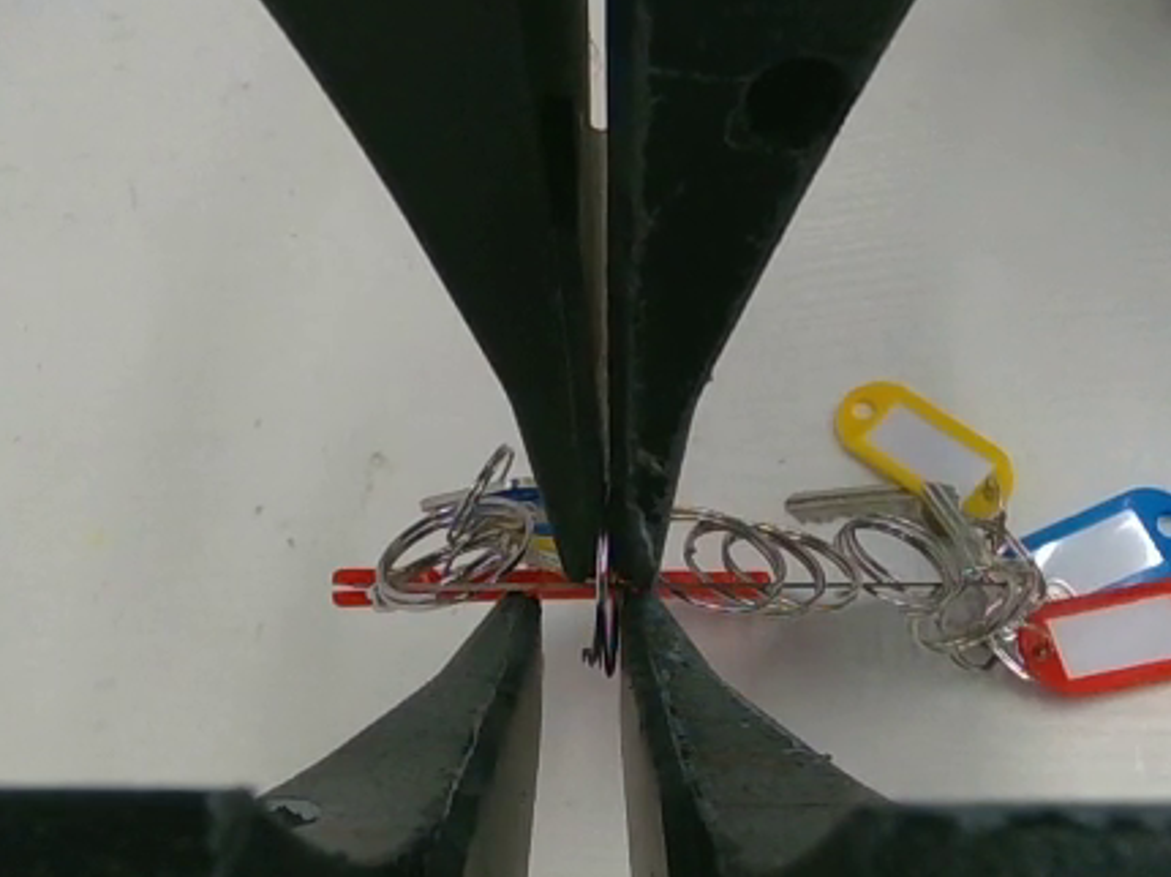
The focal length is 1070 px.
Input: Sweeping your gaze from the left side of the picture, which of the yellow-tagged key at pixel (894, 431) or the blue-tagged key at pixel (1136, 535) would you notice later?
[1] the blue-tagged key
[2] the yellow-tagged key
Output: [1]
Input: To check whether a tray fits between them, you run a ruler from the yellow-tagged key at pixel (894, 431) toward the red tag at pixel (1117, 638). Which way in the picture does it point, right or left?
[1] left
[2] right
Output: [2]
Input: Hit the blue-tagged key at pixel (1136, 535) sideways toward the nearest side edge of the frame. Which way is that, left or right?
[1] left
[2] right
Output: [2]
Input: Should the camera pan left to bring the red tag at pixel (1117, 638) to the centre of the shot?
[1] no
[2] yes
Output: [1]
